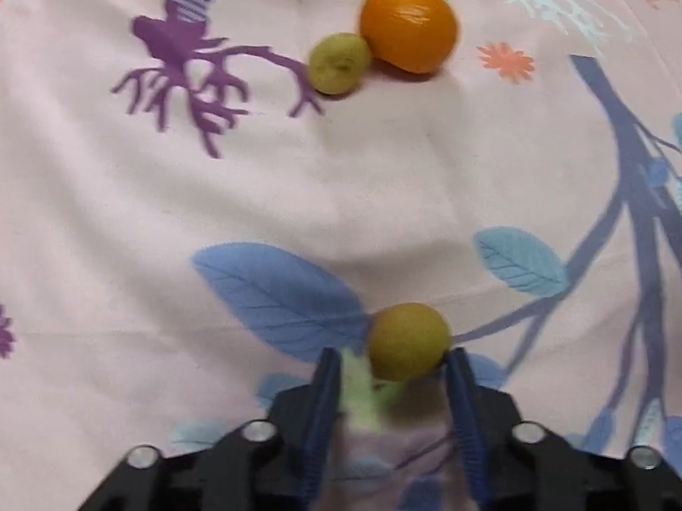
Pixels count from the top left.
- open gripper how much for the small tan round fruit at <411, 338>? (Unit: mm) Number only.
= 27
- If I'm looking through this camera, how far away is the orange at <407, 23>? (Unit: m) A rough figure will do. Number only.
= 0.14
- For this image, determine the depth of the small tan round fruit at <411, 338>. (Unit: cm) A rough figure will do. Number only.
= 12
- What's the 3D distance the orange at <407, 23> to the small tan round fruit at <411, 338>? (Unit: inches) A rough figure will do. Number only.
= 5
